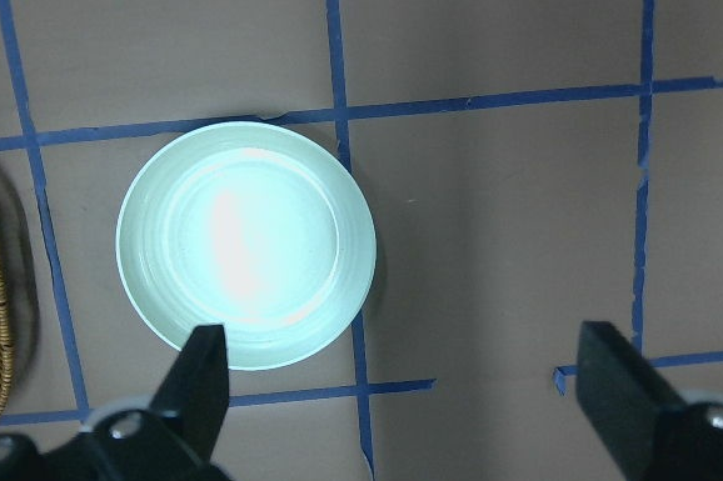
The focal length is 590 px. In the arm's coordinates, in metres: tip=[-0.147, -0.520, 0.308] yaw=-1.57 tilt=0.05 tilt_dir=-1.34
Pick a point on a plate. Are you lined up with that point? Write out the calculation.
Plate: at (248, 242)
Going straight down, the gripper lands at: (361, 170)
Gap right in the picture ≈ -0.092 m
Gap up in the picture ≈ -0.056 m
Picture right, in the arm's axes = (cos(yaw), sin(yaw)) = (cos(-1.57), sin(-1.57)) = (0.001, -1.000)
Picture up, in the arm's axes = (-sin(yaw), cos(yaw)) = (1.000, 0.001)
Move = gap right · picture right + gap up · picture up = -0.092 · (0.001, -1.000) + (-0.056) · (1.000, 0.001) = (-0.056, 0.092) m
New position = tip + move = (-0.147, -0.520) + (-0.056, 0.092) = (-0.203, -0.428) m
Length of the move = √((-0.056)² + 0.092²) = 0.108 m
Lined up (within 0.02 m)? 0.108 ≥ 0.02, so no
